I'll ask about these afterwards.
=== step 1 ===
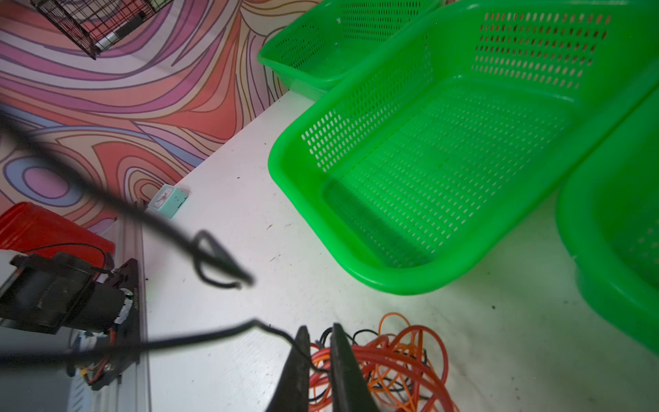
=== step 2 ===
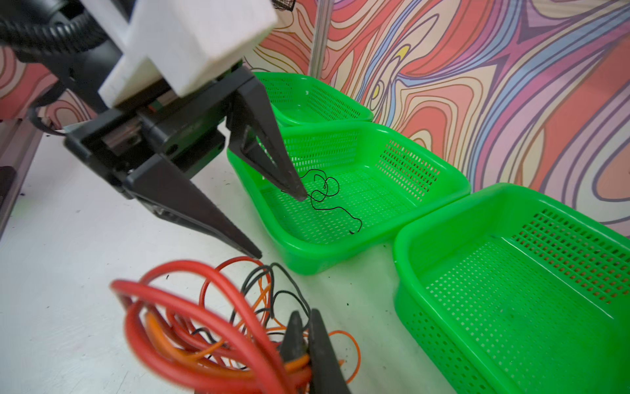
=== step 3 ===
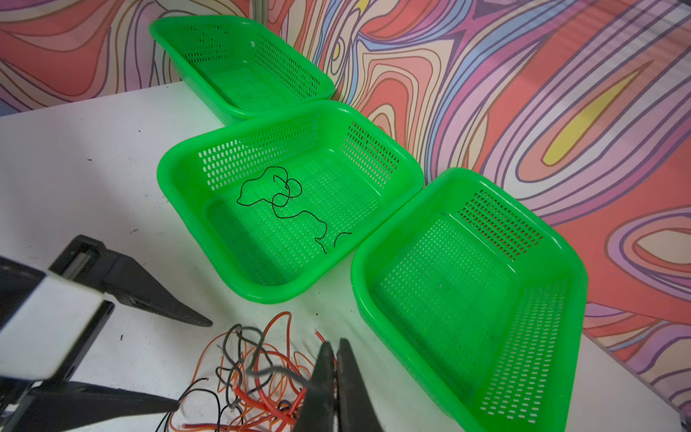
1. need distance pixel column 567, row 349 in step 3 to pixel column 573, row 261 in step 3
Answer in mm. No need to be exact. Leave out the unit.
168
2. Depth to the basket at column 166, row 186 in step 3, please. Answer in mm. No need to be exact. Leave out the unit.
297
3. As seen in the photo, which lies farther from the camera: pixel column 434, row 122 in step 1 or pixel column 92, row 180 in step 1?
pixel column 92, row 180 in step 1
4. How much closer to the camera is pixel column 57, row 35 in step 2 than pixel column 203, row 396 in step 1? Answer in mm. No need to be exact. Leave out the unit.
158
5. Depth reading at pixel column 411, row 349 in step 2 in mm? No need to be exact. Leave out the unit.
259
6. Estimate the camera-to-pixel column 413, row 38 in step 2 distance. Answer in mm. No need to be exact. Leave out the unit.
520
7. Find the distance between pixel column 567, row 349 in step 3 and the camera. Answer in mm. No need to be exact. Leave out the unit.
299
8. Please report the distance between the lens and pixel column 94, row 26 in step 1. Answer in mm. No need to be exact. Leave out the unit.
417
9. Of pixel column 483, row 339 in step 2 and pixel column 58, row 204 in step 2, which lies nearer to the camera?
pixel column 483, row 339 in step 2
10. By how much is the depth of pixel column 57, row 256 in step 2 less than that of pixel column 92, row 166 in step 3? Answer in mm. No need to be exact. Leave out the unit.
119
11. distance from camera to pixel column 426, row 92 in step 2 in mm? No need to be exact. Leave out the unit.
518
